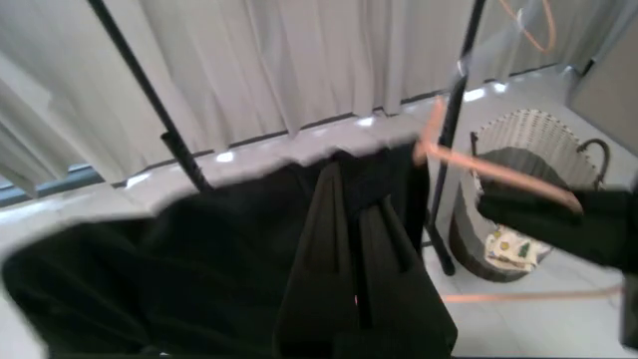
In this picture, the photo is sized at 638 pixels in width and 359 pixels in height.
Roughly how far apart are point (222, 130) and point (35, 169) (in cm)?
90.1

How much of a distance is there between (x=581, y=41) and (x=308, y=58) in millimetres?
1530

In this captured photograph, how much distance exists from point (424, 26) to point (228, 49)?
2.989ft

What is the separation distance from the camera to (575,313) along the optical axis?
1.07 meters

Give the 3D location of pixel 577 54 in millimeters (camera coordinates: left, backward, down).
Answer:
(-1470, -1813, -720)

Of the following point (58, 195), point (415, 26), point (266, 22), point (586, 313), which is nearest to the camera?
point (586, 313)

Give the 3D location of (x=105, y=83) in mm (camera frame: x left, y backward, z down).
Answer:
(903, -1362, -418)

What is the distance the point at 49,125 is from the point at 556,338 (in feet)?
6.71

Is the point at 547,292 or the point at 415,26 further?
the point at 415,26

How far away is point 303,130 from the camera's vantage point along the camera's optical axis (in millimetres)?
1777

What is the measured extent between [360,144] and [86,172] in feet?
4.67

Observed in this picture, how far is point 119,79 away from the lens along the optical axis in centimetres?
136.5

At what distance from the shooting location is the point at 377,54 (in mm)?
1544

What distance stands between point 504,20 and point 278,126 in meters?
1.25

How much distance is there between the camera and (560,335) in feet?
3.40

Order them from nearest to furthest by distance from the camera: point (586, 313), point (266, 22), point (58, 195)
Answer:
1. point (586, 313)
2. point (266, 22)
3. point (58, 195)

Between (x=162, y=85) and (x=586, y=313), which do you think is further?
(x=162, y=85)

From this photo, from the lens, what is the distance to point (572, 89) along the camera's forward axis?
1754 millimetres

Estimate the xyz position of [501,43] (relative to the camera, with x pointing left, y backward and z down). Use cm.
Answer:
(-95.9, -167.0, -71.9)

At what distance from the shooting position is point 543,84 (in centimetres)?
181.8

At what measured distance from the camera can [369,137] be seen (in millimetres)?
1706

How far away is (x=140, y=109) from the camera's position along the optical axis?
58.77 inches

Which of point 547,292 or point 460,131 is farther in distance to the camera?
point 460,131
